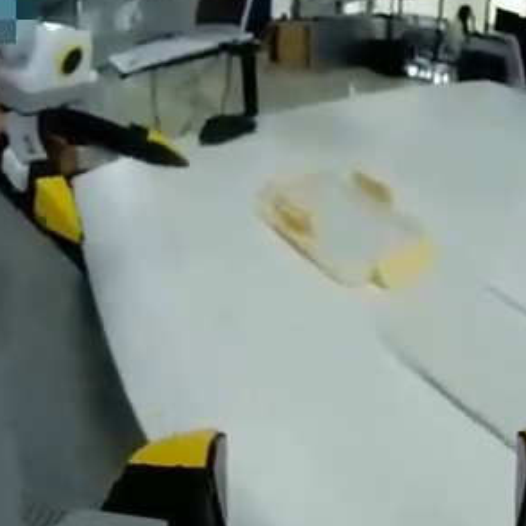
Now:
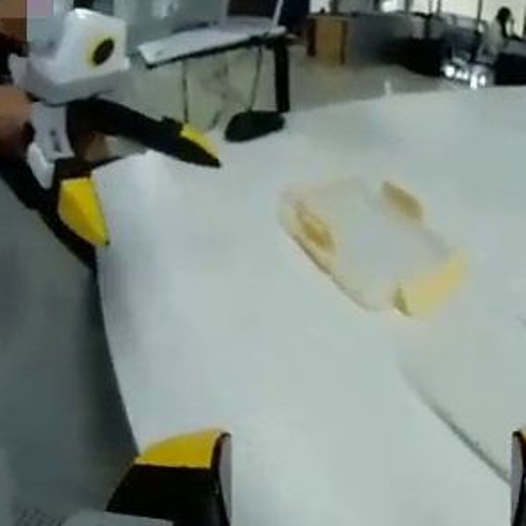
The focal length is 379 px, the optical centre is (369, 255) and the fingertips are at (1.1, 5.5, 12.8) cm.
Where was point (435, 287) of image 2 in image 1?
[409, 262]
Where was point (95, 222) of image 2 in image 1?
[73, 220]
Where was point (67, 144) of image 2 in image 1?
[40, 147]
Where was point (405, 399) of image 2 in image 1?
[383, 363]
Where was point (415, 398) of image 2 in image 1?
[396, 360]
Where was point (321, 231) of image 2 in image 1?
[299, 219]
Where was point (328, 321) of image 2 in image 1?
[310, 298]
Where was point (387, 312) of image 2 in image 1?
[363, 287]
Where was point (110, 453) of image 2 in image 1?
[113, 439]
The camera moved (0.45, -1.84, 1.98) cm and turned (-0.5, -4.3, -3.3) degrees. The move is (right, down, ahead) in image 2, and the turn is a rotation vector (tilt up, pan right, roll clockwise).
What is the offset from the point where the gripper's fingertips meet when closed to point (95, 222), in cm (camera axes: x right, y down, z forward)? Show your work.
In image 1: (73, 220)
Lens distortion: too large to triangulate
Estimated depth ≈ 18.3 cm
Right of the camera ≈ -16.3 cm
Down from the camera ≈ -2.0 cm
From the fingertips = (right, down, depth) − fingertips = (-16.3, -2.0, 18.3) − (1.1, 5.5, 12.8) = (-17.4, -7.5, 5.5) cm
Would the fingertips close on that exact spot? no
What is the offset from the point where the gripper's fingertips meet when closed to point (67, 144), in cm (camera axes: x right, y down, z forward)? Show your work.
In image 1: (40, 147)
Lens distortion: too large to triangulate
Estimated depth ≈ 19.2 cm
Right of the camera ≈ -20.9 cm
Down from the camera ≈ -7.7 cm
From the fingertips = (right, down, depth) − fingertips = (-20.9, -7.7, 19.2) − (1.1, 5.5, 12.8) = (-22.0, -13.2, 6.4) cm
Would the fingertips close on that exact spot? no
